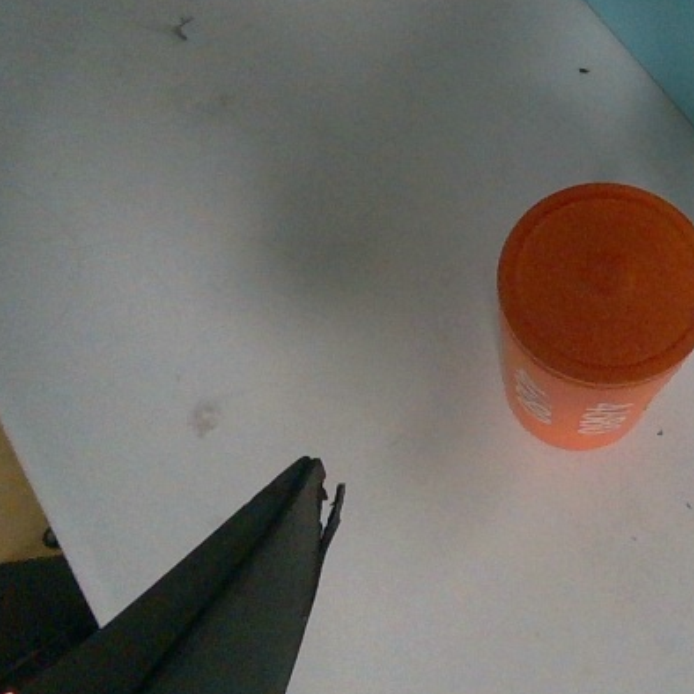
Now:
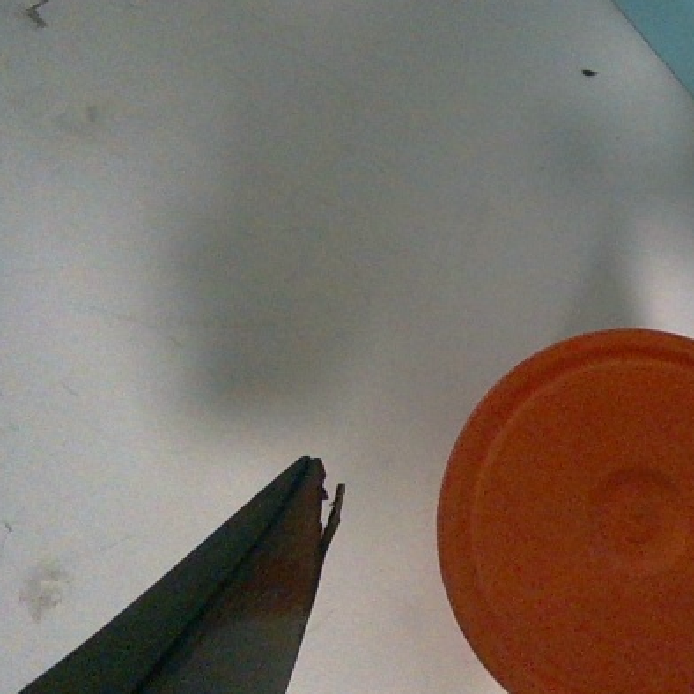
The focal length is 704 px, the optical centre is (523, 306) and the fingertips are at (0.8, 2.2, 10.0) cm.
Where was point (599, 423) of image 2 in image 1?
[586, 228]
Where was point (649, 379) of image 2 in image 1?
[617, 208]
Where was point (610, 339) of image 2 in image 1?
[594, 188]
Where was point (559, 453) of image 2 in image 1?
[563, 243]
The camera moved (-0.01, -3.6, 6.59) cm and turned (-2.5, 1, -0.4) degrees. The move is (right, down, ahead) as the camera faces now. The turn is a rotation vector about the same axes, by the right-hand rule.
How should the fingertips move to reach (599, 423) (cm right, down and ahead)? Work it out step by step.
In image 1: (586, 228)
Lens distortion: small
Corrected for the turn = (586, 228) rotated by (2.5, -1, 0.4) degrees = (575, 197)
Shift in y = 197 - 423 = -226 px
Pixels from centre = 197 - 306 = -109 px
Depth = (focal length * move down - pixels from centre * move ahead) / shift = (704 * (-3.6) - (-109) * 6.59) / (-226) = (-2534.4 - (-718.31)) / (-226) = -1816.09 / (-226) = 8.0 cm
Right of the camera = (x - centre x) * depth / focal length = (599 - 523) * 8.0 / 704 = 0.9 cm
Down from the camera = (y - centre y) * depth / focal length = (423 - 306) * 8.0 / 704 = 1.3 cm
Offset = (right, down, depth) - fingertips = (0.9, 1.3, 8.0) - (0.8, 2.2, 10.0) = (0.1, -0.9, -2.0) cm
If I closed now, would that point be between the fingertips? no
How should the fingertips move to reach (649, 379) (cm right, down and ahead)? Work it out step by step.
In image 1: (617, 208)
Lens distortion: small
Corrected for the turn = (617, 208) rotated by (2.5, -1, 0.4) degrees = (606, 177)
Shift in y = 177 - 379 = -202 px
Pixels from centre = 177 - 306 = -129 px
Depth = (focal length * move down - pixels from centre * move ahead) / shift = (704 * (-3.6) - (-129) * 6.59) / (-202) = (-2534.4 - (-850.11)) / (-202) = -1684.29 / (-202) = 8.3 cm
Right of the camera = (x - centre x) * depth / focal length = (649 - 523) * 8.3 / 704 = 1.5 cm
Down from the camera = (y - centre y) * depth / focal length = (379 - 306) * 8.3 / 704 = 0.9 cm
Offset = (right, down, depth) - fingertips = (1.5, 0.9, 8.3) - (0.8, 2.2, 10.0) = (0.7, -1.3, -1.7) cm
If I closed now, would that point be between the fingertips? no
